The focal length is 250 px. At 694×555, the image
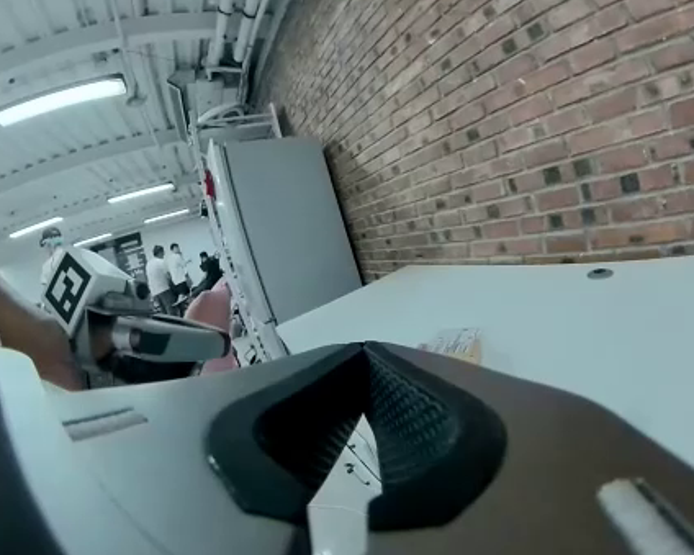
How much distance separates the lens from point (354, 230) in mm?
1327

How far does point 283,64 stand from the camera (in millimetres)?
1329

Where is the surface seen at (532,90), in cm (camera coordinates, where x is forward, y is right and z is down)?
(39.1, 45.2, -43.2)

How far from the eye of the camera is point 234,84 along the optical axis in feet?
5.904

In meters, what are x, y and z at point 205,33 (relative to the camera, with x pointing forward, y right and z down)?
(1.104, -1.075, -1.644)

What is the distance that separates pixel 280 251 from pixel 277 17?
1.768 m

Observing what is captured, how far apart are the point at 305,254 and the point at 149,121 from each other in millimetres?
2864

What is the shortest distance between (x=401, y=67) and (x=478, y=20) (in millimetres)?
326

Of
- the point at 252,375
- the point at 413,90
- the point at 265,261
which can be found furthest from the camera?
the point at 265,261

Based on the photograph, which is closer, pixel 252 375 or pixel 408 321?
pixel 252 375

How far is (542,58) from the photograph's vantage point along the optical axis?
12.90 inches

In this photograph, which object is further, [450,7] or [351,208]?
[351,208]

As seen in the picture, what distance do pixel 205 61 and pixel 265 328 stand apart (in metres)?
2.358

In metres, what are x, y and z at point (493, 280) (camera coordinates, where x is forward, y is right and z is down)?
(0.605, 0.390, 0.021)

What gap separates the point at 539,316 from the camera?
0.384 m

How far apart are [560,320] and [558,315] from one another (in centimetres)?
1.6

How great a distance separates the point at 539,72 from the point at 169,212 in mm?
4456

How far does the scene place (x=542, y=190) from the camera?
19.39 inches

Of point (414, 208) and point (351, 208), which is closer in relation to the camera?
point (414, 208)

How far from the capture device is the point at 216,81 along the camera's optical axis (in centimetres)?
167.0

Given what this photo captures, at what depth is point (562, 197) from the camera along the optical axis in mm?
457

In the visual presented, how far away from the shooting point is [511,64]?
0.394 meters

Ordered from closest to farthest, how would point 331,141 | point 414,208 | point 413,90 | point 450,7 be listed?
point 450,7, point 413,90, point 414,208, point 331,141
